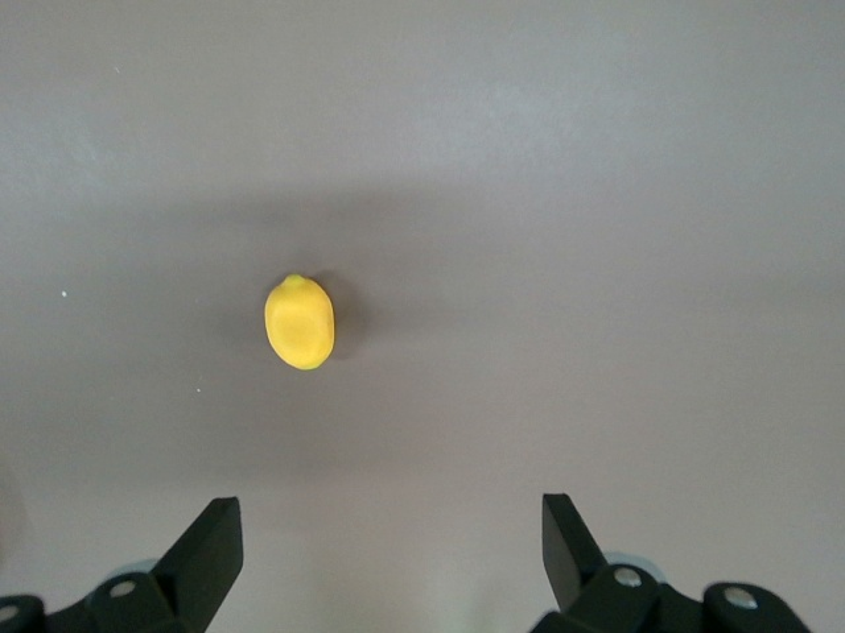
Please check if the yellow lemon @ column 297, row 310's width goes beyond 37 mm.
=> yes
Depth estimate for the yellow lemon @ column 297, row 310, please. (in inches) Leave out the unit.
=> 17.6
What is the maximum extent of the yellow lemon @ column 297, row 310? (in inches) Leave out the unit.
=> 3.4
